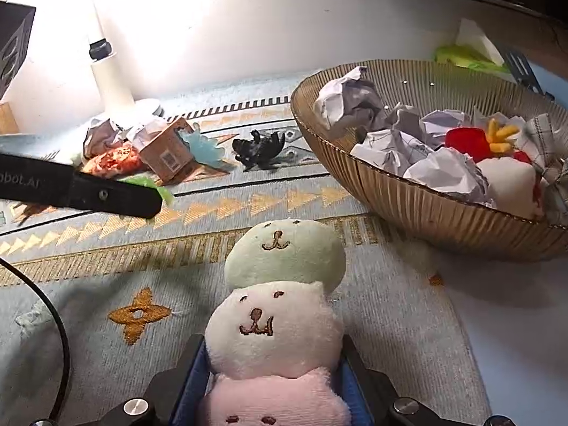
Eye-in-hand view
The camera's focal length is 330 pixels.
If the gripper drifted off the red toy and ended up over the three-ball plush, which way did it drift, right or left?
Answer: left
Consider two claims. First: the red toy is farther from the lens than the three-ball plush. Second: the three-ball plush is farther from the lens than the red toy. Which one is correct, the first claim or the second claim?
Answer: the first claim
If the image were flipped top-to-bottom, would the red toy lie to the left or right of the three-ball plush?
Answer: right
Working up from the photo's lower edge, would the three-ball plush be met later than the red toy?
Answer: no
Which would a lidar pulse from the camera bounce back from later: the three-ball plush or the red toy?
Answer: the red toy
